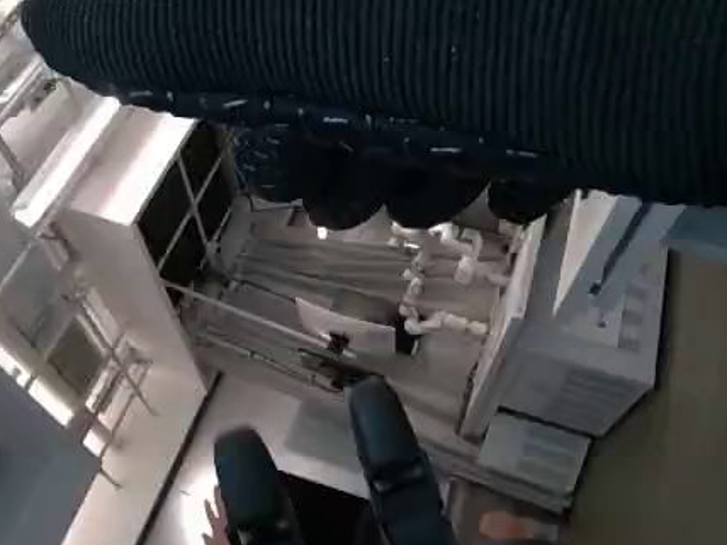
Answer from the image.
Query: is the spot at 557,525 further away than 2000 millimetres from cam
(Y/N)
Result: Y
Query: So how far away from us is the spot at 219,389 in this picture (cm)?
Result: 477.1 centimetres
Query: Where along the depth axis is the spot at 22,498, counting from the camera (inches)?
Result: 124.0 inches
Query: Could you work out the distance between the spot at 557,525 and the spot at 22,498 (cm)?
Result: 293.3 centimetres
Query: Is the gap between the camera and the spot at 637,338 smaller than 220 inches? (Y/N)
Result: Y
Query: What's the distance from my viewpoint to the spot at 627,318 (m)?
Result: 3.328 metres
